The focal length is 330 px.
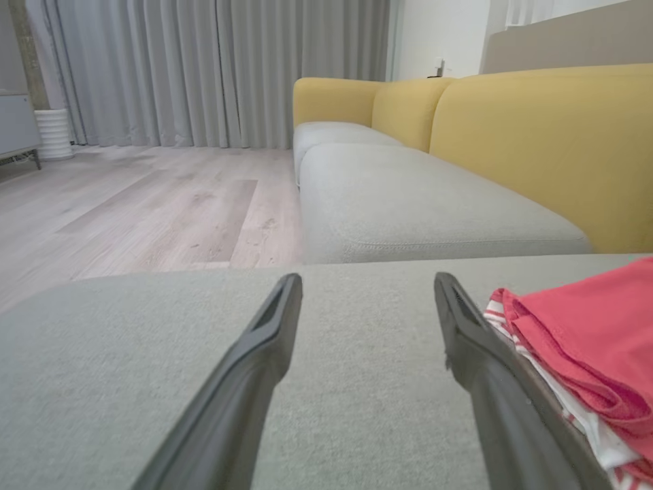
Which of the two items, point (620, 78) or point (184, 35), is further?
point (184, 35)

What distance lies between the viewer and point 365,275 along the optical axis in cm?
37.3

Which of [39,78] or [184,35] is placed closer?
[39,78]

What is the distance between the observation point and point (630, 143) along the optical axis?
1.917 feet

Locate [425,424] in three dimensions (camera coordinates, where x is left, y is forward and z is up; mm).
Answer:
(-59, 188, -108)

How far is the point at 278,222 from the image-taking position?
158.7 cm

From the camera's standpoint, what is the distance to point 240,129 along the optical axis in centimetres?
345.9

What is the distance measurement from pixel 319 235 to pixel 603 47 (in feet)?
3.617

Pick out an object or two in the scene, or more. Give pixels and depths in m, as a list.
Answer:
- mustard-yellow padded backrest (606,150): 0.637 m

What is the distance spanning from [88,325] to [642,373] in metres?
0.411

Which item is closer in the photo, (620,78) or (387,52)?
(620,78)

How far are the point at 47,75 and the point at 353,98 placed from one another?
244.3 centimetres

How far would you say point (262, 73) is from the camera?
129.61 inches

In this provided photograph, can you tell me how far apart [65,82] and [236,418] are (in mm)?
4091

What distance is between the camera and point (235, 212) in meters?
1.700

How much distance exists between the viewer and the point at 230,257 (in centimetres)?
124.7

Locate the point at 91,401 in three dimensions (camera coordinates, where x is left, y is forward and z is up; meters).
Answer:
(0.148, 0.218, -0.099)

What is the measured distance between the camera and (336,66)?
333.4 centimetres
